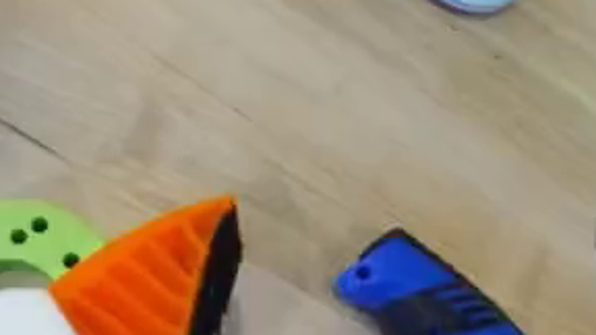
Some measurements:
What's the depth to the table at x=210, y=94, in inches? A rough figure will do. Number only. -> 15
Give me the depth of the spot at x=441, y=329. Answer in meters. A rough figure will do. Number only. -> 0.32
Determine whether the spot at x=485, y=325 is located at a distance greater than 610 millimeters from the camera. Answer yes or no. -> No.
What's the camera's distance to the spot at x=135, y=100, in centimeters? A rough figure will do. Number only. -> 37
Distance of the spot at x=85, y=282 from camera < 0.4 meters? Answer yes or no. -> Yes.
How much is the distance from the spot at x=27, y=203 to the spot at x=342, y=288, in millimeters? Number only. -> 134
